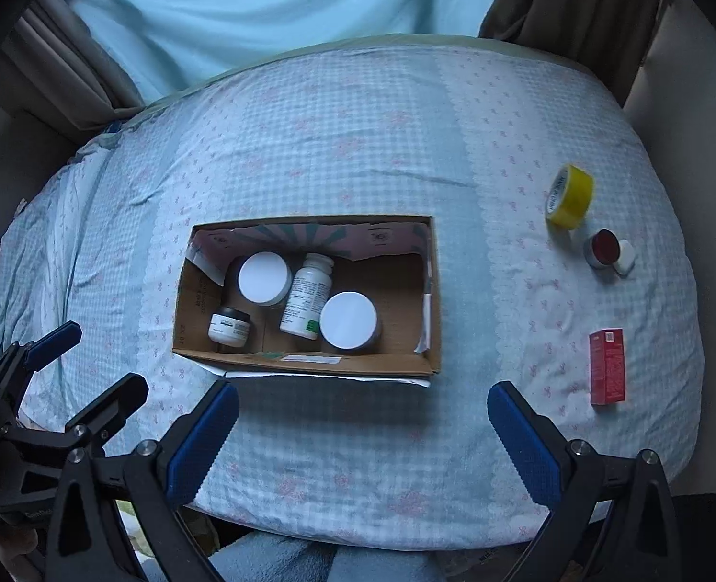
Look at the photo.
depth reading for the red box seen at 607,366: 0.272m
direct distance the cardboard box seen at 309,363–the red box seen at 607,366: 0.379m
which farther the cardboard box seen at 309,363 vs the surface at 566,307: The surface at 566,307
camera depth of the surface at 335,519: 0.309m
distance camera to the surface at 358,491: 0.319m
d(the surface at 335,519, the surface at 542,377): 0.338m
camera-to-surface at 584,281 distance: 0.342m
